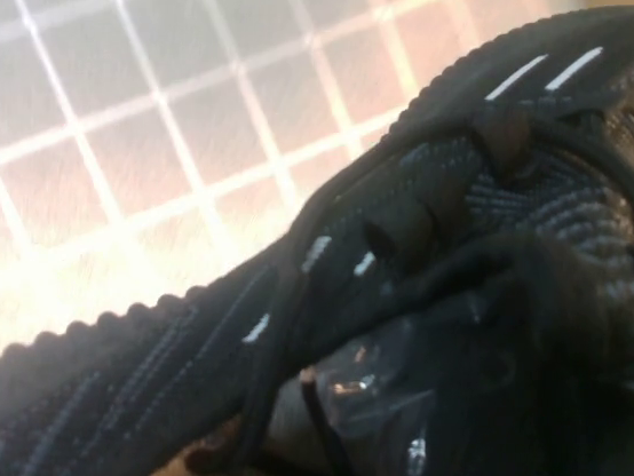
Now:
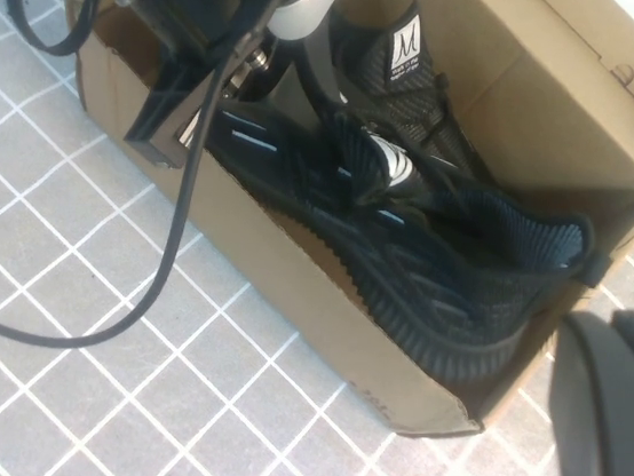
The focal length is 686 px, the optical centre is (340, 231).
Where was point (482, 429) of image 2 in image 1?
out of view
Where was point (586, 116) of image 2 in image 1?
out of view
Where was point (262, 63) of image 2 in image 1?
out of view
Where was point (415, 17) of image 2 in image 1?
out of view
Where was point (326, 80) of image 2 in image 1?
out of view
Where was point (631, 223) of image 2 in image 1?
out of view
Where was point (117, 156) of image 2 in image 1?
out of view
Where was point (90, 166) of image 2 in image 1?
out of view
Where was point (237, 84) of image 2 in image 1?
out of view
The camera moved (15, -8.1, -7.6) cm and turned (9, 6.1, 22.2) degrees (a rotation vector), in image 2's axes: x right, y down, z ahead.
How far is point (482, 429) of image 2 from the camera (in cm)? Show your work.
Same point in image 1: out of view, so can't triangulate
Depth ~ 36.0 cm
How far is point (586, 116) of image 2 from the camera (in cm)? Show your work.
Same point in image 1: out of view, so can't triangulate
Depth ~ 44.8 cm
